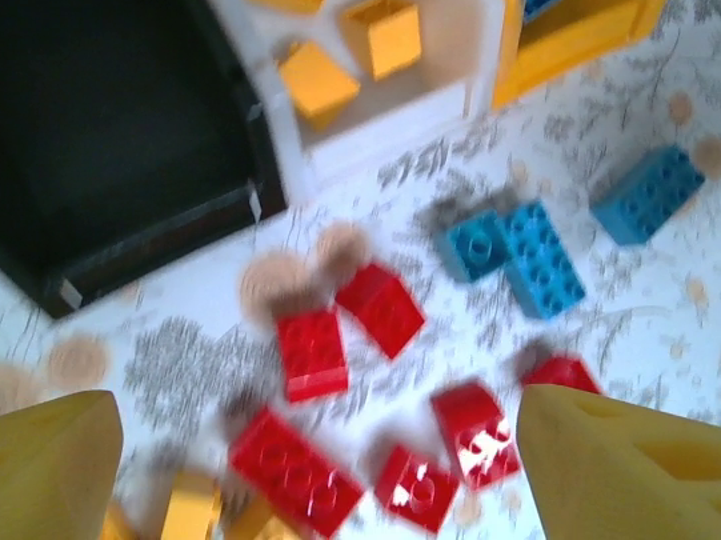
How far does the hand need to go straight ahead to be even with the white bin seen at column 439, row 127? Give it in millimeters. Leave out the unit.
195
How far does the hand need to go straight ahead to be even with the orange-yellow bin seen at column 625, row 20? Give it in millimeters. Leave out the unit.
242
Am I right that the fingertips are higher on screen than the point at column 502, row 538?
yes
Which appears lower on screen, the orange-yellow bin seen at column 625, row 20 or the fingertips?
the fingertips
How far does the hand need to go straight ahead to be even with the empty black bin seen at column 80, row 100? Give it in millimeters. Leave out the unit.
197
